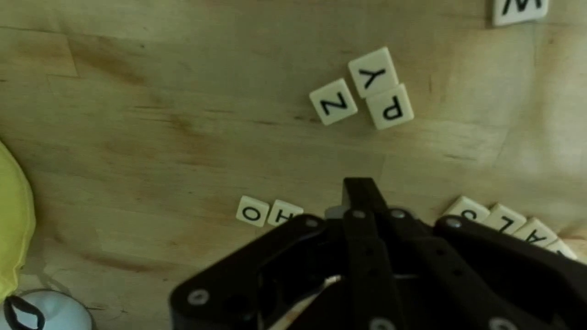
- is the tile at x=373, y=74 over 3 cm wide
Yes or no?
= No
